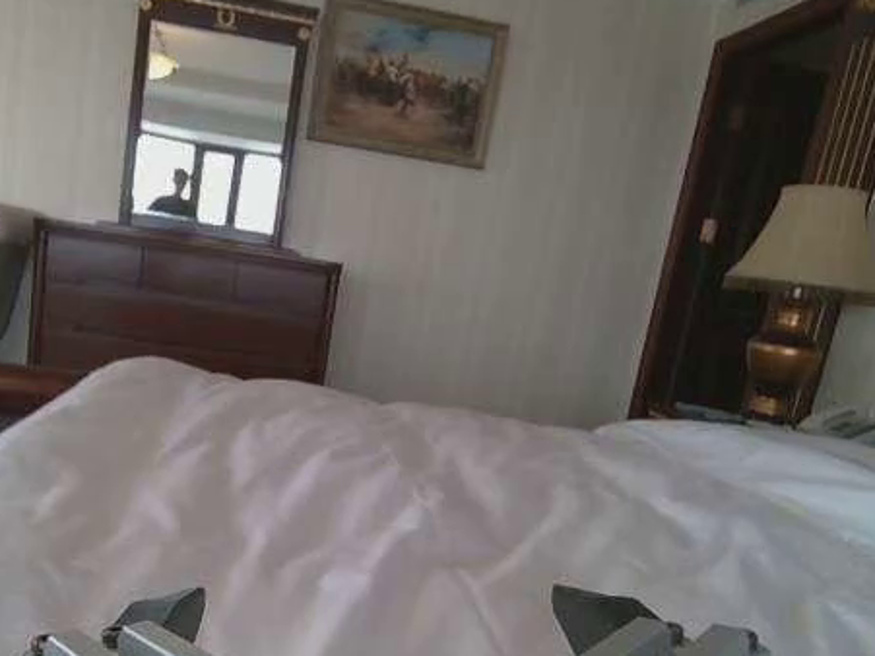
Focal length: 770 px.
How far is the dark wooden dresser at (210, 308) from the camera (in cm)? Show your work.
Actual size ≈ 112.1 cm
Edge pixels: (36, 292), (331, 320)
Apparent size = sqrt((331 - 36)^2 + (320 - 292)^2) = 296 px
Distance from the camera = focal length * actual size / apparent size = 770 * 112.1 / 296 = 291.6 cm
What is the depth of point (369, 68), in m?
3.253
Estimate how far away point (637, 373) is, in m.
3.689
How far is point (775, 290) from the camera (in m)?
2.351
